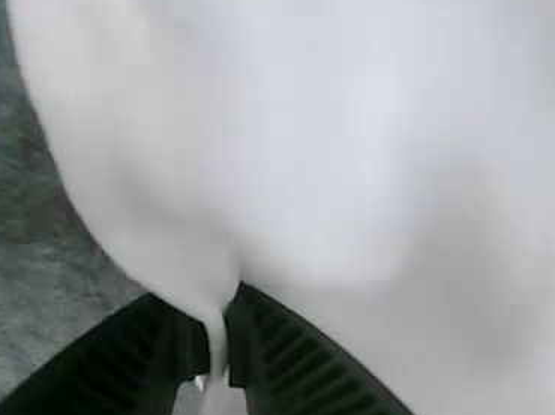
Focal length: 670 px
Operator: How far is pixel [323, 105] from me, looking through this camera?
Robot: That's 111 millimetres.
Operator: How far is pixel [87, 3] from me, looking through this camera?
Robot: That's 102 millimetres.
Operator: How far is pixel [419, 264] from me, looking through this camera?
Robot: That's 129 millimetres.
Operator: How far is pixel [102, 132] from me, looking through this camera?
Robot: That's 114 millimetres.
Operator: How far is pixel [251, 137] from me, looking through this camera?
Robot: That's 113 millimetres.
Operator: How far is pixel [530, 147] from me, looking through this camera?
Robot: That's 116 millimetres.
